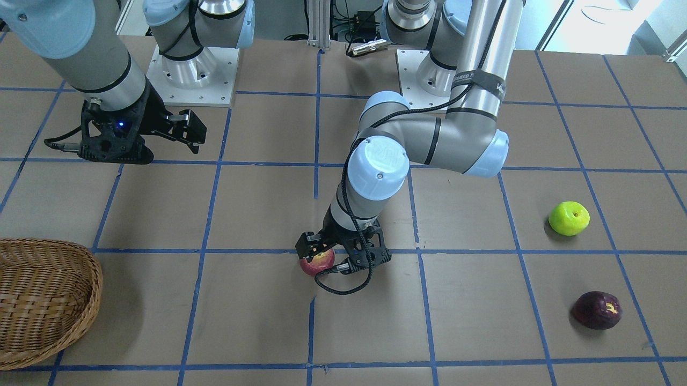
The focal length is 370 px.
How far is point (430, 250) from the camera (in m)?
0.867
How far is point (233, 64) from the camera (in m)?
1.125
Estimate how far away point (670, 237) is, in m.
0.911
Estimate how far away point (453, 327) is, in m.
0.784
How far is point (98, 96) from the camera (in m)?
0.431
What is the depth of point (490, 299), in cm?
81.6
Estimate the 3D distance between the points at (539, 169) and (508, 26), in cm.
56.3
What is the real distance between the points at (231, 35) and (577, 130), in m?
0.983
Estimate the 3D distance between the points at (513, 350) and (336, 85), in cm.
82.2
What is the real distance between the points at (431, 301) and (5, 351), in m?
0.828
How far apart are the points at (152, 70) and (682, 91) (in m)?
1.620
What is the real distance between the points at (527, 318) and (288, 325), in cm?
50.7
